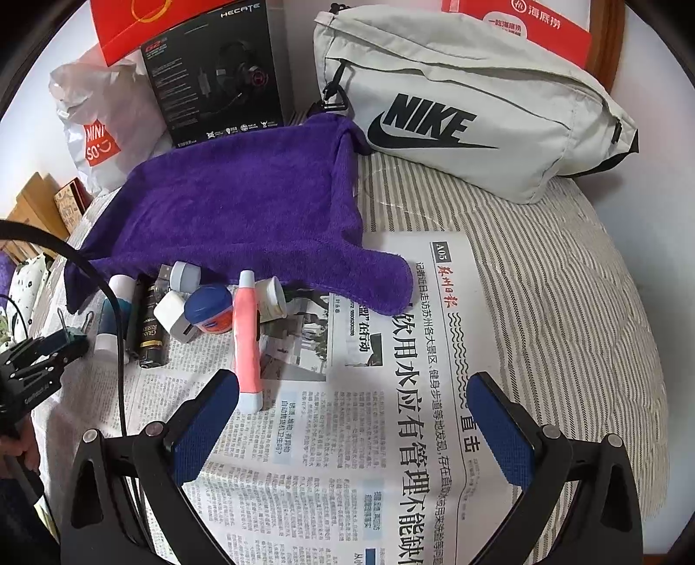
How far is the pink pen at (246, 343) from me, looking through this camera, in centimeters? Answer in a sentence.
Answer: It's about 15.0 cm away.
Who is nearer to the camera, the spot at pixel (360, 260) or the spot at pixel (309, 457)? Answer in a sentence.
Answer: It looks like the spot at pixel (309, 457) is nearer.
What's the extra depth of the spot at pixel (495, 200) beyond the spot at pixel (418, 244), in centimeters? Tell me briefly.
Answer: Roughly 4.7 cm farther from the camera.
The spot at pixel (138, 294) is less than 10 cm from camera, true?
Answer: No.
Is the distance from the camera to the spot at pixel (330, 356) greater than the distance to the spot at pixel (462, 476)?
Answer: Yes.
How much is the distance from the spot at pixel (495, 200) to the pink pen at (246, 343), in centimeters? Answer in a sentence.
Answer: They're about 28.4 cm apart.
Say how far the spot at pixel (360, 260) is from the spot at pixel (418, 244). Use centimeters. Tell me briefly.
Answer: Approximately 6.9 cm.
